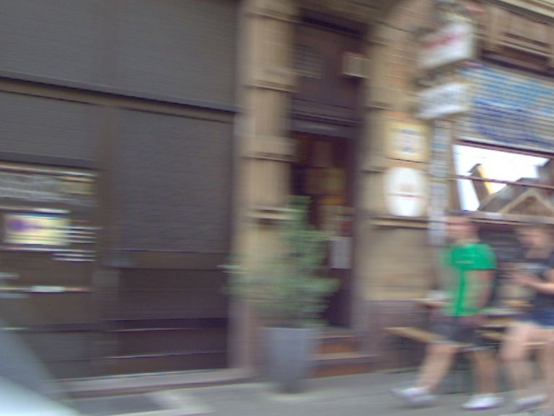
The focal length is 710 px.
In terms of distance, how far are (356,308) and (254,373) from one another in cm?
154

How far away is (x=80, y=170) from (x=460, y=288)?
138 inches

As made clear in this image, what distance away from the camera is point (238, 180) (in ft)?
23.8

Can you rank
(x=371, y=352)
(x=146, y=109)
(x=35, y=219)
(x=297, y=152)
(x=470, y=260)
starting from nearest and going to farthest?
(x=470, y=260)
(x=35, y=219)
(x=146, y=109)
(x=371, y=352)
(x=297, y=152)

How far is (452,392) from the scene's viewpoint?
635cm

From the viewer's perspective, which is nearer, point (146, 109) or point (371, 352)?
point (146, 109)

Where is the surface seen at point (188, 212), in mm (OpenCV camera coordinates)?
(-835, 54, 7080)

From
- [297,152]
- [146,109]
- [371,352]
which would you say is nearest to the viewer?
[146,109]

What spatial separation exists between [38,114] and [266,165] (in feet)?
6.81

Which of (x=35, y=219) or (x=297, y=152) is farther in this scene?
(x=297, y=152)

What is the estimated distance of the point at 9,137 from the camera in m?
6.39

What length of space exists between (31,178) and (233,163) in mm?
1841

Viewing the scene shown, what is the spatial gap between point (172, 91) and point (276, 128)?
108 cm

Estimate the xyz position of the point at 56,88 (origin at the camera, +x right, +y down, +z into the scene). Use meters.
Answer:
(-1.88, -0.98, 6.60)

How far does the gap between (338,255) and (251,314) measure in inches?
69.4

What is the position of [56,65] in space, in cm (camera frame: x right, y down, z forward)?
(-185, -115, 650)

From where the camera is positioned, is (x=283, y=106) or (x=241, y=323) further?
(x=283, y=106)

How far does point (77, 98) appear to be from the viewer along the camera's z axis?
6.64m

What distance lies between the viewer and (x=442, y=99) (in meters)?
7.45

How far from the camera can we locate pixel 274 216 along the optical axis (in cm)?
720

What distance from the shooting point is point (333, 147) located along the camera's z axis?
27.7 ft

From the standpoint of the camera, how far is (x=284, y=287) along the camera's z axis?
652 cm

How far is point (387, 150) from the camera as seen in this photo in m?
7.91
